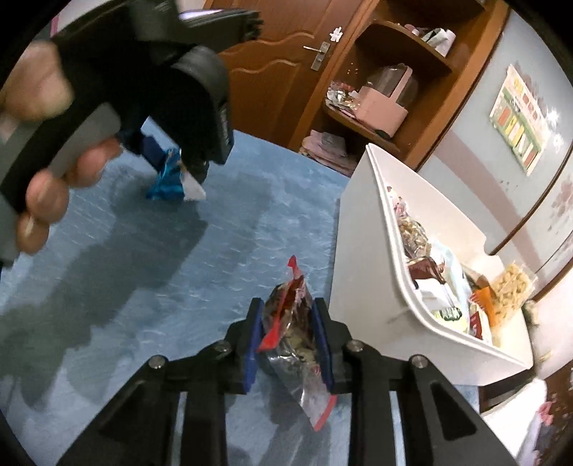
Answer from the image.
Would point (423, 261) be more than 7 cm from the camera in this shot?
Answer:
Yes.
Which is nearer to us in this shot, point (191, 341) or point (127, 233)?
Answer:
Point (191, 341).
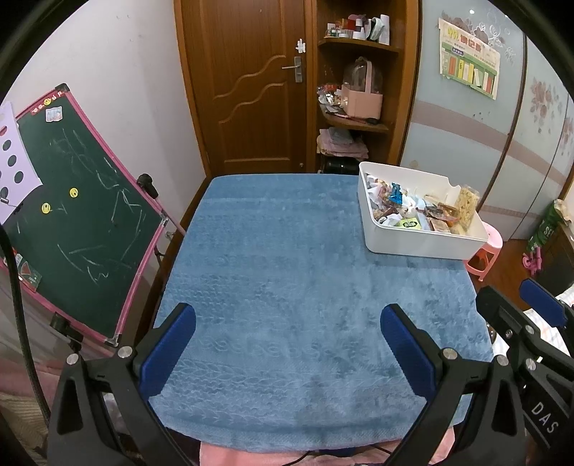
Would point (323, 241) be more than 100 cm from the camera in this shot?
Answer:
No.
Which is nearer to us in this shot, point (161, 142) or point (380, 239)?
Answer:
Point (380, 239).
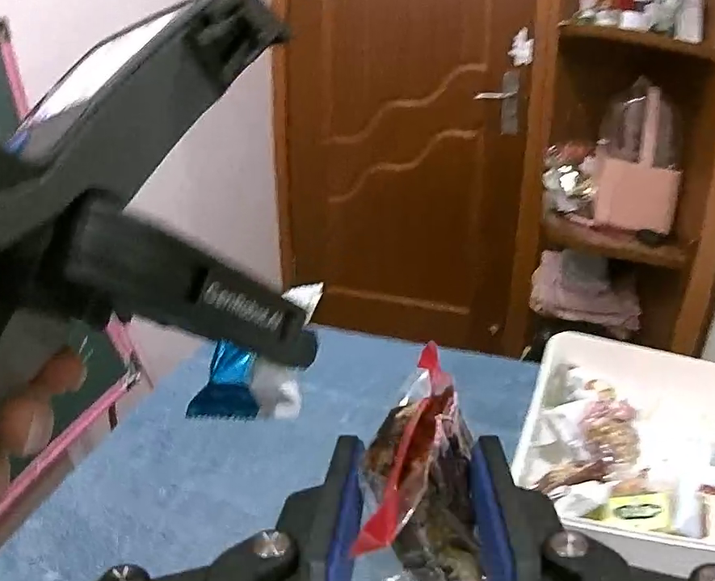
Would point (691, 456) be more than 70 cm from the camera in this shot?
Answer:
No.
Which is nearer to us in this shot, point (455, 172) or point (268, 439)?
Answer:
Point (268, 439).
